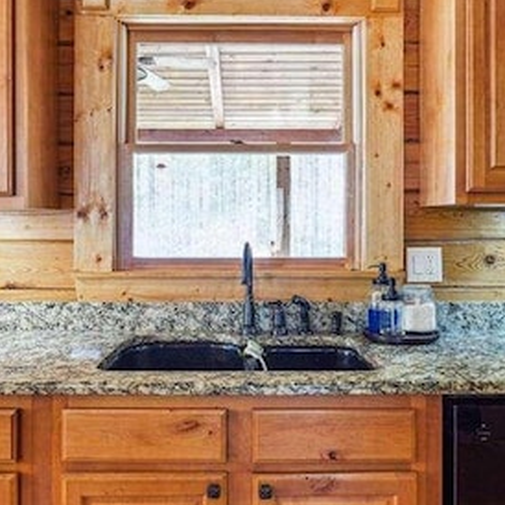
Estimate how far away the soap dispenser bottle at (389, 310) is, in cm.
200.2
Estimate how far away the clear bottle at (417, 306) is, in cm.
198.7
